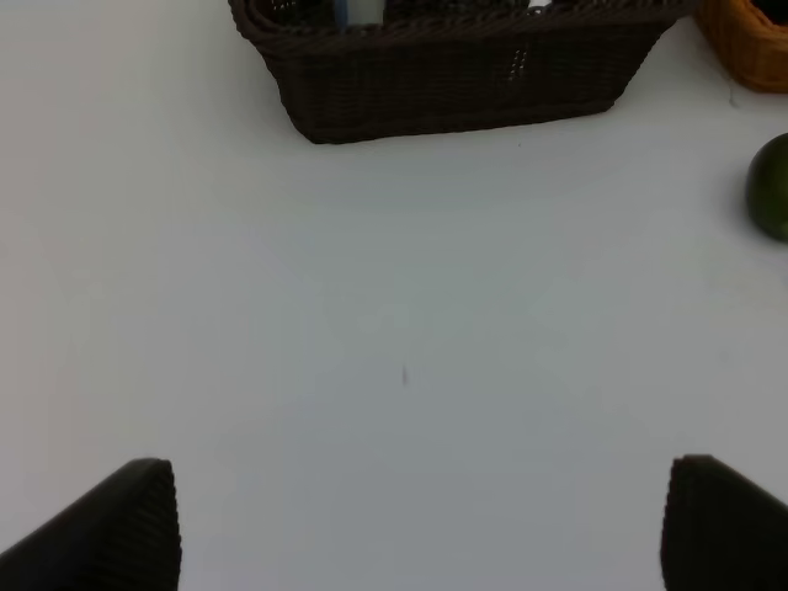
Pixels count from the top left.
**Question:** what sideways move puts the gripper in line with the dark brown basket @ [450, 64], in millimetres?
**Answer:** right: 31

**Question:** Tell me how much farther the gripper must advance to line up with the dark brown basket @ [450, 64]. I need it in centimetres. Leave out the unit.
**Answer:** 40.0

